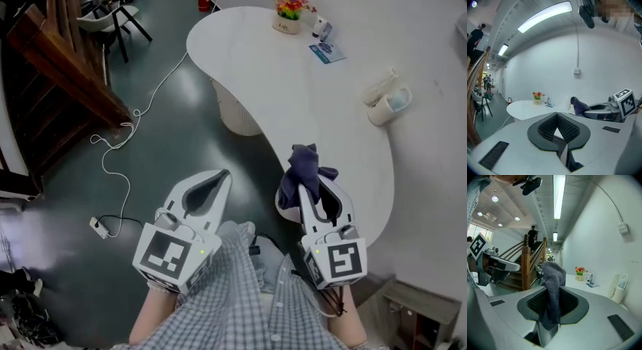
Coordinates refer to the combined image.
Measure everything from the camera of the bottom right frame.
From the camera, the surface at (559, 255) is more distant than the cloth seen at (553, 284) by 4.00 m.
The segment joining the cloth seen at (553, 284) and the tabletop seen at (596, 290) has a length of 0.60 m.
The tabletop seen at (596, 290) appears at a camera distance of 0.42 m.
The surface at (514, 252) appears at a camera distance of 2.36 m.
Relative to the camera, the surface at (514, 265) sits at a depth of 0.14 m.
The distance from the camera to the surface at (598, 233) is 0.52 m.
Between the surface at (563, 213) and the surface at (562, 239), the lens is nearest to the surface at (563, 213).
